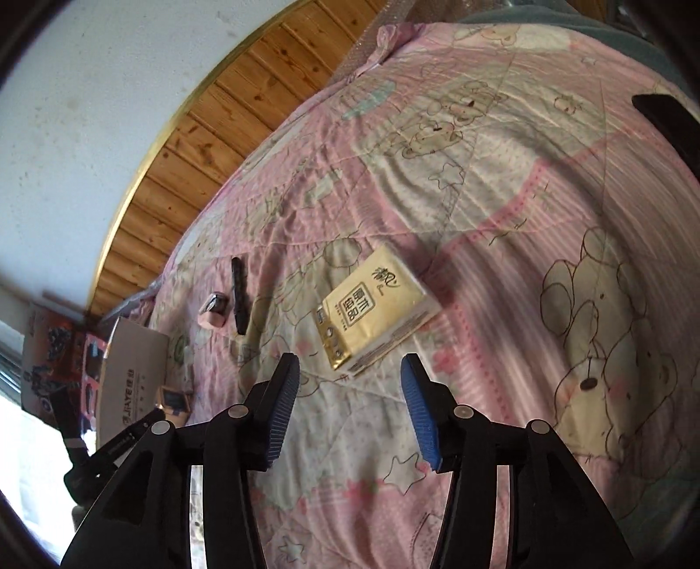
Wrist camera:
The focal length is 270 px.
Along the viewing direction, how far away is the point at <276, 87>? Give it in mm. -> 440 mm.
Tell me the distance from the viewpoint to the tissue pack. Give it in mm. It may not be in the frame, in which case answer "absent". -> 154 mm.
